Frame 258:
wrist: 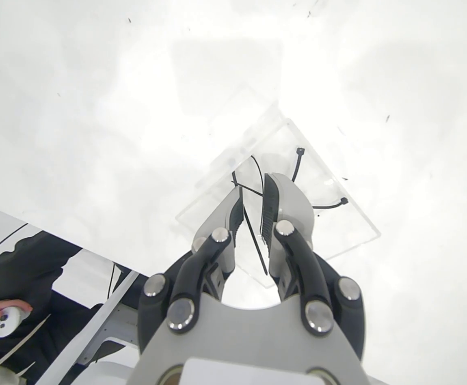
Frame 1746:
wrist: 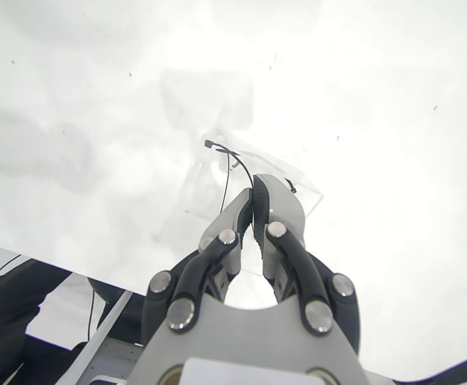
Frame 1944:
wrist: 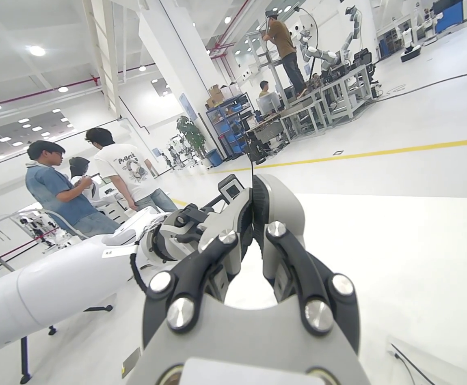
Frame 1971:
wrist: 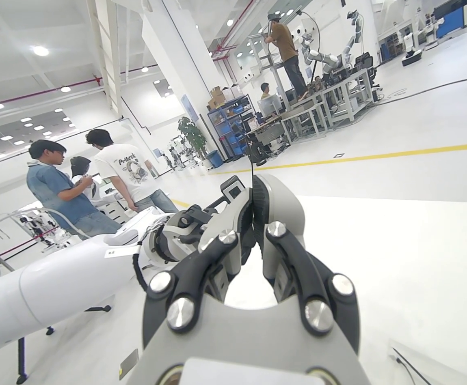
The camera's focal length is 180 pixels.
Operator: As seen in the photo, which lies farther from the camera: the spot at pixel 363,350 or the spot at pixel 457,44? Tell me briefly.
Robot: It's the spot at pixel 457,44.
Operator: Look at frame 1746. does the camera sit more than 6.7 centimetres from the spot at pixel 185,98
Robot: yes
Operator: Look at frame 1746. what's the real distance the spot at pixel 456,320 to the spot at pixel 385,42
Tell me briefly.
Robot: About 39 centimetres apart.
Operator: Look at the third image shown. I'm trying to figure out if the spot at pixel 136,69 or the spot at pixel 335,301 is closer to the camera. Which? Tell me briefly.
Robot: The spot at pixel 335,301 is closest.
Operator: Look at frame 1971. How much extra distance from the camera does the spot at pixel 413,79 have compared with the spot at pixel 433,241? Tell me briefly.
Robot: By about 306 centimetres.
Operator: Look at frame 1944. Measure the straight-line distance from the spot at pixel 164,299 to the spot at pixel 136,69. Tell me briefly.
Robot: 808 centimetres or so.
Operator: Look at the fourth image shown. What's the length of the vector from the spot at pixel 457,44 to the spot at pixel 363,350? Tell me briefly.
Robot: Just about 689 centimetres.
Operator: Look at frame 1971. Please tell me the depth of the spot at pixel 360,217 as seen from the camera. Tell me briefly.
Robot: That's 46 centimetres.
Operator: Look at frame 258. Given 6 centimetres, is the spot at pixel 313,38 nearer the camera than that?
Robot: no
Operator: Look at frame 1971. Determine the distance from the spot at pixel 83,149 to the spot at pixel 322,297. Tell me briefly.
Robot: roughly 763 centimetres
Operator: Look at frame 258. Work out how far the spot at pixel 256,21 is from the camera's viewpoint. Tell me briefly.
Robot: Depth: 10 centimetres.
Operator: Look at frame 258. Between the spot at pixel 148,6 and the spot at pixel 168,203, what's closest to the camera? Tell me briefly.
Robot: It's the spot at pixel 148,6.
